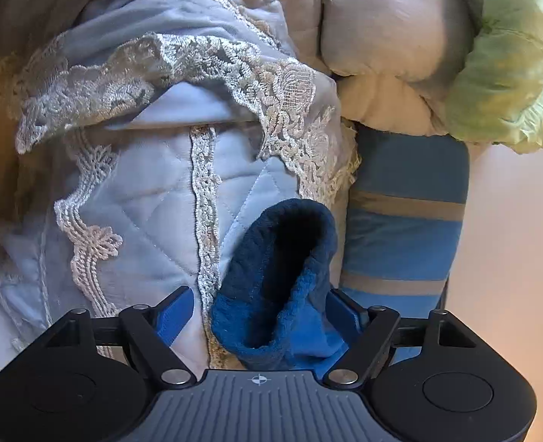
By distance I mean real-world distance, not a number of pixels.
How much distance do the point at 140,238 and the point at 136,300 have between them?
3.9 centimetres

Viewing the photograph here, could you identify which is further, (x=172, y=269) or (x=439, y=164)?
(x=439, y=164)

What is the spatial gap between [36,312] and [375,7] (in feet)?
1.605

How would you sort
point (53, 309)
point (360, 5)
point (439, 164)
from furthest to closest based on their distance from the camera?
point (439, 164), point (360, 5), point (53, 309)

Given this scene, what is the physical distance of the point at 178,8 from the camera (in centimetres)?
12.8

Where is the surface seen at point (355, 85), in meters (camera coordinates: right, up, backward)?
(0.128, 0.205, -0.381)

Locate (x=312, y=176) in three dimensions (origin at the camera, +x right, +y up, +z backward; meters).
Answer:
(0.038, 0.041, -0.262)

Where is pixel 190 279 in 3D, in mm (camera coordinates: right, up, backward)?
(-47, -33, -155)

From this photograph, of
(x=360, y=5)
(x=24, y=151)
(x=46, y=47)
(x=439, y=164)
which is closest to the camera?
(x=46, y=47)

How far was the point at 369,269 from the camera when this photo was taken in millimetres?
662

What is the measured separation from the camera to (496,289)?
34.58 inches

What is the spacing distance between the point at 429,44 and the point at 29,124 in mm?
380

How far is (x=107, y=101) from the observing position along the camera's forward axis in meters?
0.121

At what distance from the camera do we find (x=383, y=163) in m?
0.587

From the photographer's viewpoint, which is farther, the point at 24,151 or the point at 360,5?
the point at 360,5

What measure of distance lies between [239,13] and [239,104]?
0.288 ft

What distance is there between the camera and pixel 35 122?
12.7 cm

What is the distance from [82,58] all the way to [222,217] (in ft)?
0.439

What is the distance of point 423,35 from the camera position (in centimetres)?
22.8

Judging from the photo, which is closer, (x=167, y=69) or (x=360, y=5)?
(x=167, y=69)

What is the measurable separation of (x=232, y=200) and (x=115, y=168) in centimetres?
7.2

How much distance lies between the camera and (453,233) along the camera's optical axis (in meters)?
0.632

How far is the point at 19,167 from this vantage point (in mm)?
254
